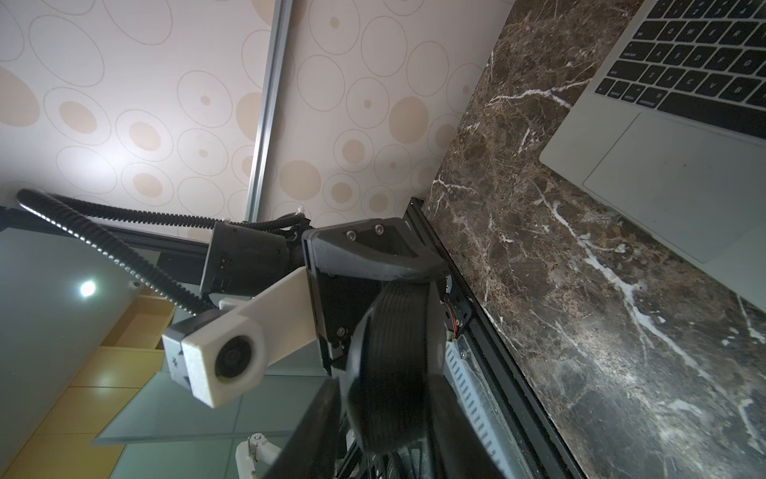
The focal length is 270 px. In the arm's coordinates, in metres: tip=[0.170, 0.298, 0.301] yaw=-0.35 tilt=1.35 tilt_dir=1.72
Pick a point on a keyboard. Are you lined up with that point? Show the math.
Keyboard: at (690, 68)
Going straight down, the gripper lands at: (408, 392)
Gap right in the picture ≈ 0.100 m
Gap up in the picture ≈ 0.258 m
Picture right, in the arm's axes = (cos(yaw), sin(yaw)) = (cos(-0.35), sin(-0.35)) = (0.939, -0.343)
Picture up, in the arm's axes = (-sin(yaw), cos(yaw)) = (0.343, 0.939)
Move = gap right · picture right + gap up · picture up = 0.100 · (0.939, -0.343) + 0.258 · (0.343, 0.939) = (0.182, 0.208) m
Target = tip + move = (0.170, 0.298) + (0.182, 0.208) = (0.352, 0.506) m
Length of the move = √(0.182² + 0.208²) = 0.276 m
Lined up (within 0.02 m)? 0.276 ≥ 0.02, so no
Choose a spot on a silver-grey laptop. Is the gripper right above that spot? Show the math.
Silver-grey laptop: at (658, 142)
Going straight down, the gripper lands at: (408, 392)
Gap right in the picture ≈ 0.054 m
Gap up in the picture ≈ 0.211 m
Picture right, in the arm's axes = (cos(yaw), sin(yaw)) = (cos(-0.35), sin(-0.35)) = (0.939, -0.343)
Picture up, in the arm's axes = (-sin(yaw), cos(yaw)) = (0.343, 0.939)
Move = gap right · picture right + gap up · picture up = 0.054 · (0.939, -0.343) + 0.211 · (0.343, 0.939) = (0.123, 0.180) m
Target = tip + move = (0.170, 0.298) + (0.123, 0.180) = (0.293, 0.478) m
Length of the move = √(0.123² + 0.180²) = 0.218 m
Lined up (within 0.02 m)? 0.218 ≥ 0.02, so no
